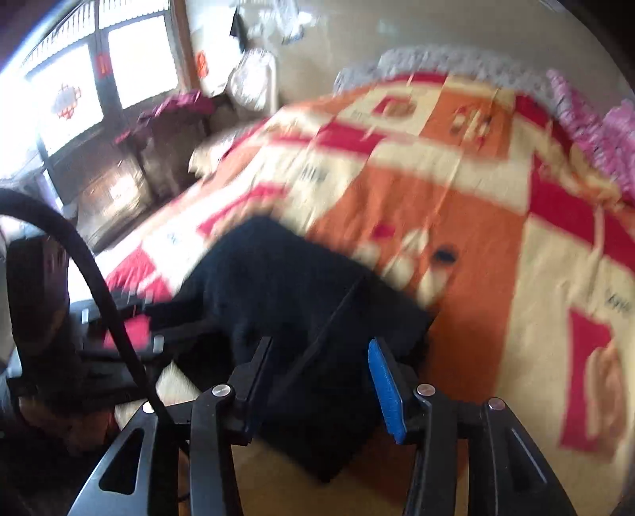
Compute the depth of the pants seen at <301, 310> in camera coordinates. Report lengths in centimetres. Format: JSON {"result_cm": 15.8}
Of the two, the table seen at <171, 127> and the spot at pixel <439, 197>, which is closest to the camera? Format: JSON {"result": "spot at pixel <439, 197>"}
Of the spot at pixel <457, 172> and the spot at pixel <243, 192>, which lies nearer to the camera? Format: JSON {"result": "spot at pixel <457, 172>"}
